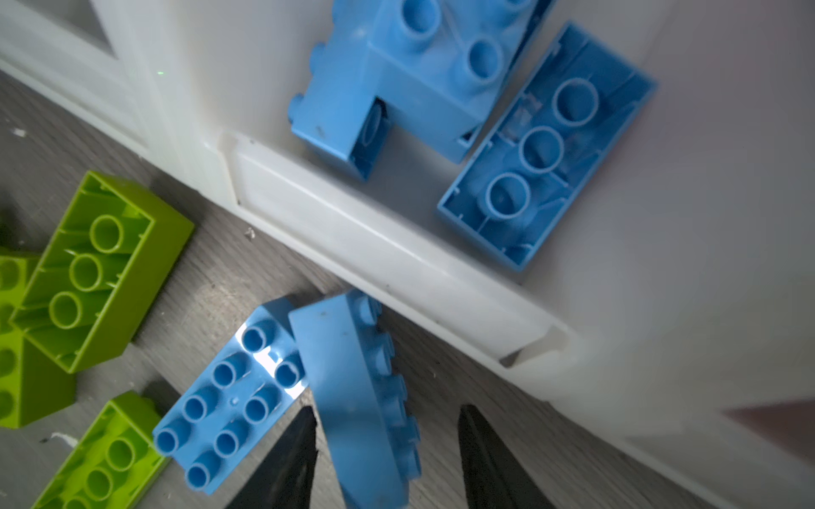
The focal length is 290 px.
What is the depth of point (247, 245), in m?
0.121
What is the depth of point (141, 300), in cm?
11.5
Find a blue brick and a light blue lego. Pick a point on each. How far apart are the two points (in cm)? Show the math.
Blue brick: at (346, 352), depth ≈ 8.8 cm
Light blue lego: at (584, 94), depth ≈ 8.4 cm
Gap across the image ≈ 10.1 cm
Depth gap = 8.8 - 8.4 = 0.4 cm
Total distance = √(gap across the image² + depth gap²) = √(10.1² + 0.4²) = 10.1 cm
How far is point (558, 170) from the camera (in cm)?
8.8
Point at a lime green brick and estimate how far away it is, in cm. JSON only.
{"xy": [120, 237], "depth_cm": 10.4}
